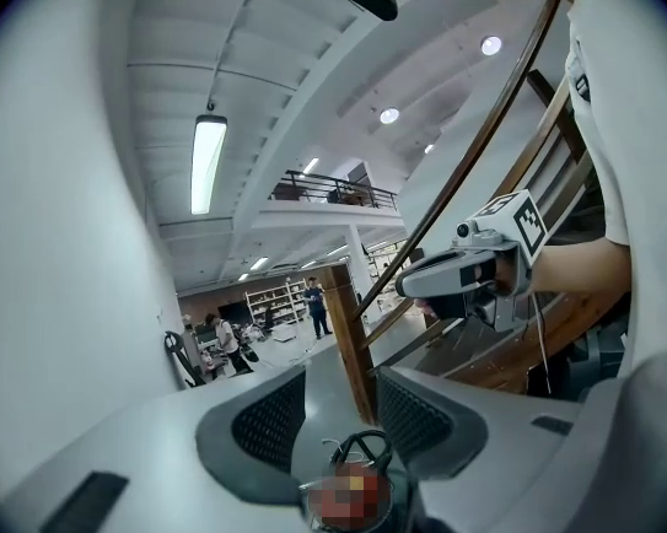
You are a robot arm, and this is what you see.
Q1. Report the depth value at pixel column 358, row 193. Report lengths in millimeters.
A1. 5284 millimeters

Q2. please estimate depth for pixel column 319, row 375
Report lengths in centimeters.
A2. 237.3 centimeters

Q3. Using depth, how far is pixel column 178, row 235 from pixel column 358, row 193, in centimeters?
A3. 455.3 centimeters

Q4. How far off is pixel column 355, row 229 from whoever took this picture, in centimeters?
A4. 439.0 centimeters

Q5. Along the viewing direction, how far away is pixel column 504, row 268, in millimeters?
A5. 163 millimeters

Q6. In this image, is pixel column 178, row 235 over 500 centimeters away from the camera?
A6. No

